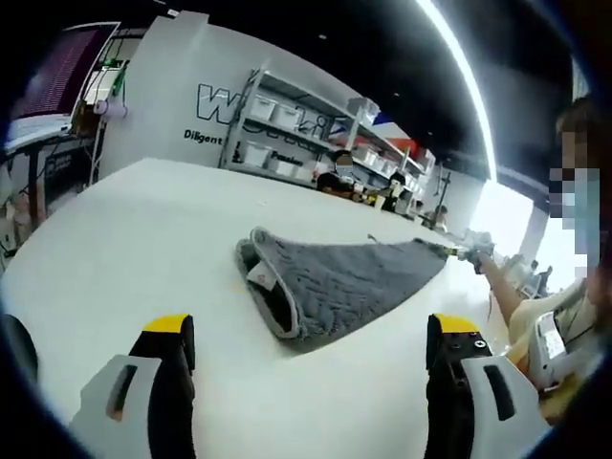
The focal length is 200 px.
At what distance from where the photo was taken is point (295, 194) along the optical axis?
90.4cm

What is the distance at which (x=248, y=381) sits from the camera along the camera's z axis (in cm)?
10.1

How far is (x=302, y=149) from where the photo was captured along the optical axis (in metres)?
3.02

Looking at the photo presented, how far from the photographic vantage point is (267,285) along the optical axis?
0.18 metres

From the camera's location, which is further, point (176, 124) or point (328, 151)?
point (328, 151)

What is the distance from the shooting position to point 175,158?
6.736 ft

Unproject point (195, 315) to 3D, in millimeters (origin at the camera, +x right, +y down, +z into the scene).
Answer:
(-93, 70, 136)

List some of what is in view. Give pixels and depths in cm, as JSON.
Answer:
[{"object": "grey quilted towel", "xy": [335, 282], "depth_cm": 24.3}, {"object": "white table", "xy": [143, 229], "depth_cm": 21.0}]

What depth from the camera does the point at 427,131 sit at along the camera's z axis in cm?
374.9

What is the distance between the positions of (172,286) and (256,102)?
2218 millimetres

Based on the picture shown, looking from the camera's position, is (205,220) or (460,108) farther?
(460,108)

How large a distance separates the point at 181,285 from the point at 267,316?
0.286ft

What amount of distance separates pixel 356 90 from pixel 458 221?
462.0 cm

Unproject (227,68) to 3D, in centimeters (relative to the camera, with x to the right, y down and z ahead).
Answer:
(-107.3, -210.0, 185.4)

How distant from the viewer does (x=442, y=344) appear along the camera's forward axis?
0.07m

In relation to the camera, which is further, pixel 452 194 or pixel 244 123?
pixel 452 194

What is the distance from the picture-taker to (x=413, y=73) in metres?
1.96

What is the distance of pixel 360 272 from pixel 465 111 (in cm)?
383.6
